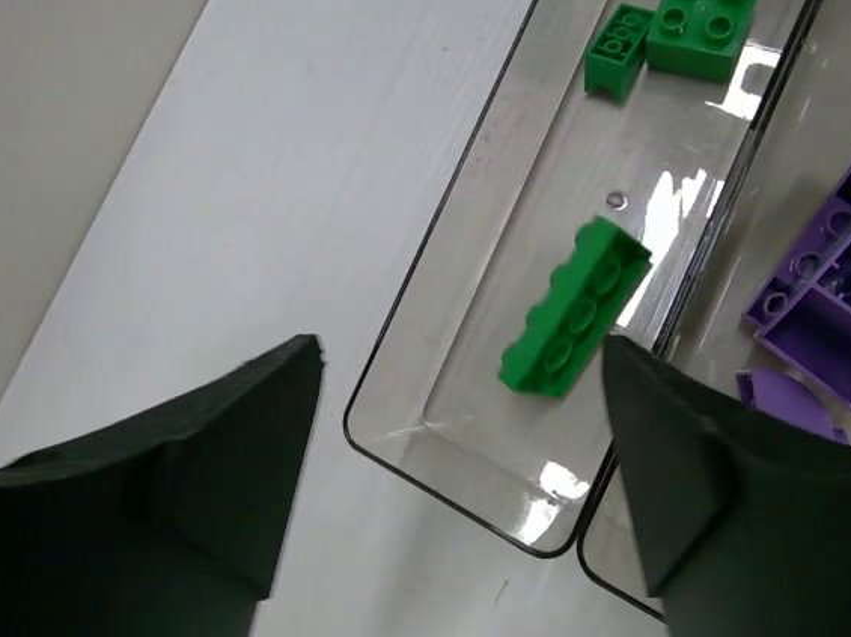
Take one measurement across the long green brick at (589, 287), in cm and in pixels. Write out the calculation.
True size ~ 6.6 cm
Edge pixels: (526, 392), (625, 230)
Apparent size = sqrt((625 - 526)**2 + (392 - 230)**2) = 190 px
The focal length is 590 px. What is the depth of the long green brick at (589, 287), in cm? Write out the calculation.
Depth = focal length * true size / apparent size = 590 * 6.6 / 190 = 20.5 cm
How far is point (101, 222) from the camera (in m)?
0.306
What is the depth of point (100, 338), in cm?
29.4
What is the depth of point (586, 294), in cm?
20.4
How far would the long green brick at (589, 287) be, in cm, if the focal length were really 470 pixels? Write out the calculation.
Depth = focal length * true size / apparent size = 470 * 6.6 / 190 = 16.3 cm
